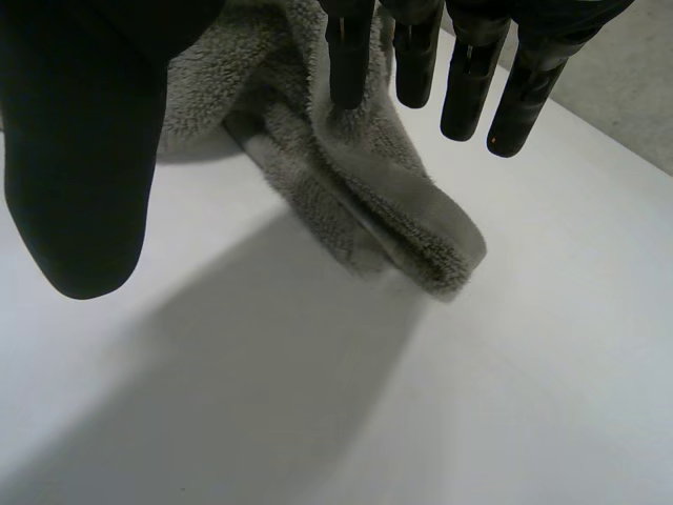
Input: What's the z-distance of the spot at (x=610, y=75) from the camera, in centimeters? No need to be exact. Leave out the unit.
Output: 57
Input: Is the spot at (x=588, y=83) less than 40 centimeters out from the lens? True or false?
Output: false
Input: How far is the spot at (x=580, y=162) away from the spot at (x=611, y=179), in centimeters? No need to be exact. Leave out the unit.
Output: 4
